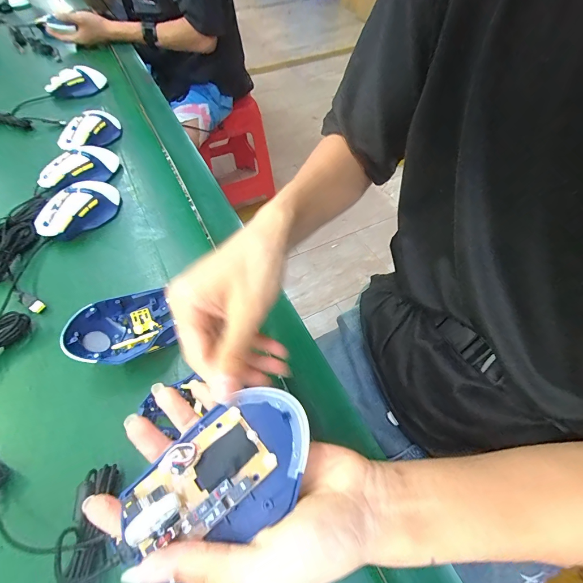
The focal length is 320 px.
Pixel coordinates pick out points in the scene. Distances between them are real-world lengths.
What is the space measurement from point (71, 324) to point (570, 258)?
16.53 inches

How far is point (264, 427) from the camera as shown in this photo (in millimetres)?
209

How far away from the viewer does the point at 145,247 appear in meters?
0.444

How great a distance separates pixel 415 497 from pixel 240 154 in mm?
1738

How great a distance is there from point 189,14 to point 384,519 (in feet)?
3.600

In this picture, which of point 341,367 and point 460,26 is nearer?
point 460,26

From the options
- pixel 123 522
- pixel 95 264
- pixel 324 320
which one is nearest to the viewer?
pixel 123 522

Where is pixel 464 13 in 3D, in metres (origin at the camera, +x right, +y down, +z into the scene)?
(0.101, -0.162, 0.187)

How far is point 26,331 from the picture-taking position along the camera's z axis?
362 millimetres

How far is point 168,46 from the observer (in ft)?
2.876

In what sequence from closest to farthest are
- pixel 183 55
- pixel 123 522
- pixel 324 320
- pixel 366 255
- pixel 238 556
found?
pixel 238 556 → pixel 123 522 → pixel 183 55 → pixel 324 320 → pixel 366 255

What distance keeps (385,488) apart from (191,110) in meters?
1.147

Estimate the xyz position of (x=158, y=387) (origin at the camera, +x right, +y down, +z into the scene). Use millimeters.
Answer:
(-86, 62, 206)

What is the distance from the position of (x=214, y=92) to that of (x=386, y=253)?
897 millimetres

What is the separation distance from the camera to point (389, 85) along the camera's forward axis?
26.3cm

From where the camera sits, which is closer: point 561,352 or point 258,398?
point 258,398

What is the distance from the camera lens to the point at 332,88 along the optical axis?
1.988 m

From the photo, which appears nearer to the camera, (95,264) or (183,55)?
(95,264)

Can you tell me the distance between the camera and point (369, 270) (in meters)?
1.338

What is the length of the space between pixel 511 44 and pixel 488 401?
276 mm

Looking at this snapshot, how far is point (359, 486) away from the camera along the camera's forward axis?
192 millimetres

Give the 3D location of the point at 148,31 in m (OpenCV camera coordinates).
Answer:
(-0.377, -0.685, 0.843)

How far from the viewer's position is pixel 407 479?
0.206m
